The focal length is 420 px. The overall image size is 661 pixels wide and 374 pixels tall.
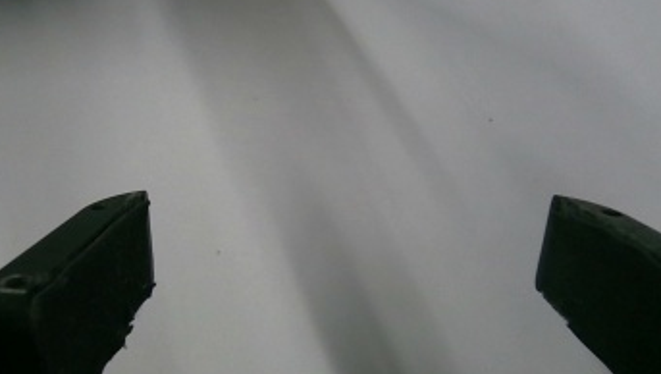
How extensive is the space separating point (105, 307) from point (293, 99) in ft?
0.460

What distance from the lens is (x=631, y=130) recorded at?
0.174 m

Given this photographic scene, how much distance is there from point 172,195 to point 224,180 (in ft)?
0.078

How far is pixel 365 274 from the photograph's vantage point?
161mm

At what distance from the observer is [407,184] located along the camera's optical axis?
17.2 cm

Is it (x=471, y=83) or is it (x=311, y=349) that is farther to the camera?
(x=471, y=83)

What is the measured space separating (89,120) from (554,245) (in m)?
0.203

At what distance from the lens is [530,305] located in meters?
0.153

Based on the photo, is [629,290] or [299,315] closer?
[629,290]

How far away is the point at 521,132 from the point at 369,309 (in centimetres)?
9.6

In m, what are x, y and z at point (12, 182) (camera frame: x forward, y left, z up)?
(0.188, 0.151, 0.002)

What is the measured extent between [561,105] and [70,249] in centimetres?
18.6

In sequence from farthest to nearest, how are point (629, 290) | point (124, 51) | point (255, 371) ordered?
point (124, 51)
point (255, 371)
point (629, 290)

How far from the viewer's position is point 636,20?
0.193 meters

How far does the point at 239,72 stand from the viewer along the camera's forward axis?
20.0 cm

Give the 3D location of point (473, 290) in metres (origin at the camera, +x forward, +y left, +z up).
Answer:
(0.156, -0.051, -0.037)

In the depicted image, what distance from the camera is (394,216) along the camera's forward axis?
0.168 metres

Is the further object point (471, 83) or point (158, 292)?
point (471, 83)

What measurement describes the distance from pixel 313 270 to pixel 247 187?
1.79 inches

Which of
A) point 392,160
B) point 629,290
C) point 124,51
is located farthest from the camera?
point 124,51

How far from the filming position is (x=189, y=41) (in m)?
0.210

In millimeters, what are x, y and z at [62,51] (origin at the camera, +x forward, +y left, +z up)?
(215, 146, 74)

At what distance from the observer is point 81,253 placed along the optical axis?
0.061 m
